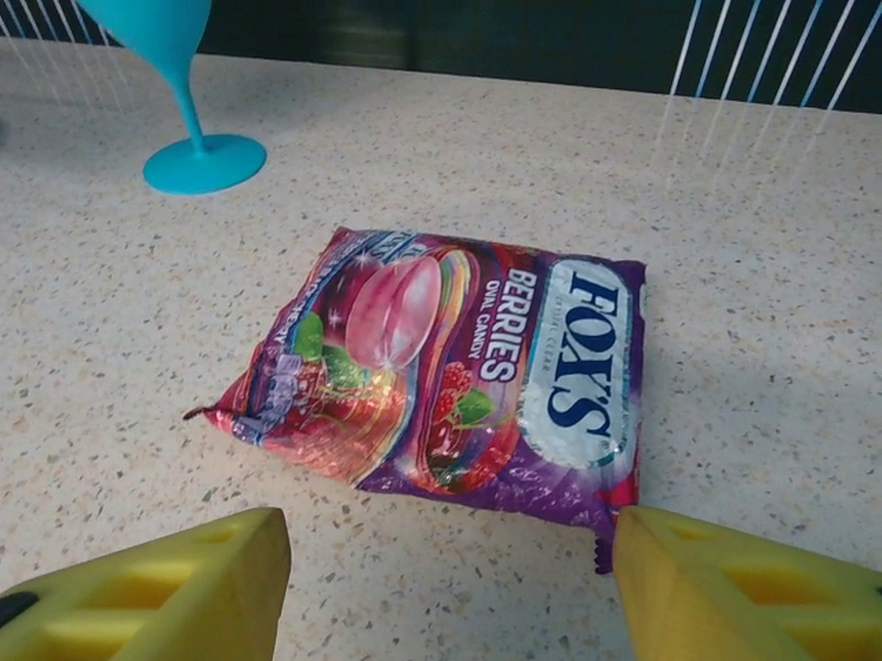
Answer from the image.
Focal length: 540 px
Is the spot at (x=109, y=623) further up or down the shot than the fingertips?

In the shot, the spot at (x=109, y=623) appears further down.

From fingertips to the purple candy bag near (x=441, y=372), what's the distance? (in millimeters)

Close to 96 mm.

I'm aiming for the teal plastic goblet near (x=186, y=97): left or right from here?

That's left.

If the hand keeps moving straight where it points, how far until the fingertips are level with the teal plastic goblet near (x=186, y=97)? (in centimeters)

Still 27.1 cm.

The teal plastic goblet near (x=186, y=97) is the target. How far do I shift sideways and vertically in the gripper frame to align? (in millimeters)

Shift 152 mm to the left and 59 mm up.

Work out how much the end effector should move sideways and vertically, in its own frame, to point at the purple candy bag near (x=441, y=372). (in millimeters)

To line the gripper up with the purple candy bag near (x=441, y=372) in its own frame, it should move 2 mm to the left and 21 mm down.

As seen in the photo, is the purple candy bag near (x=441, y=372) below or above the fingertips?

The purple candy bag near (x=441, y=372) appears above the fingertips in the photo.

